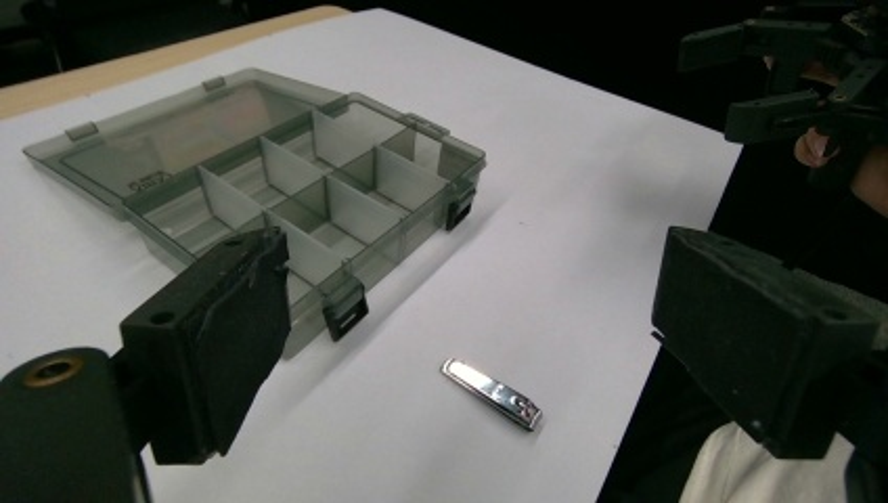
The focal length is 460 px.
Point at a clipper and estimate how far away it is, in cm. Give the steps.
Pixel: (493, 395)
Opposite edges: (447, 361), (539, 422)
Size in the image = √((539 − 447)² + (422 − 361)²) = 110 px
Actual size ≈ 5.8 cm
Distance from the camera = focal length × actual size / size in the image = 460 × 5.8 / 110 = 24.3 cm
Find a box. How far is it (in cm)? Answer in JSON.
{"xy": [260, 179], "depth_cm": 33.6}
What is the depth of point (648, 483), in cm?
27.6
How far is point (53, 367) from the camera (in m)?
0.06
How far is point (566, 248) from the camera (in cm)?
33.5
